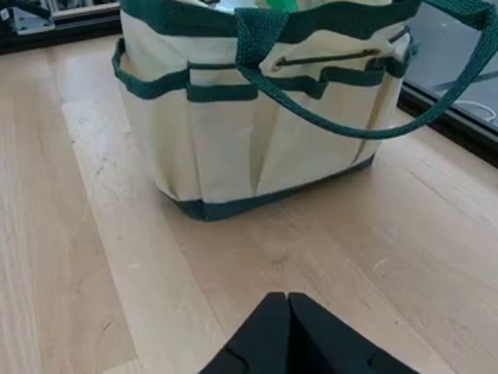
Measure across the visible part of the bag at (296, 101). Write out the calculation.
Physical size ≈ 17.7 cm
Edges: (123, 97), (450, 105)
Size in pixels = sqrt((450 - 123)^2 + (105 - 97)^2) = 327 px
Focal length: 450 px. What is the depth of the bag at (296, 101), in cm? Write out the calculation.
Distance from the camera = focal length * physical size / size in pixels = 450 * 17.7 / 327 = 24.4 cm
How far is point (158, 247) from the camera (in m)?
0.30
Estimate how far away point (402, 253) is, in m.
0.29
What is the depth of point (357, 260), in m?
0.28
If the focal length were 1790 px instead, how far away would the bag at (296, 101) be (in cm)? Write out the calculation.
Distance from the camera = focal length * physical size / size in pixels = 1790 * 17.7 / 327 = 96.9 cm
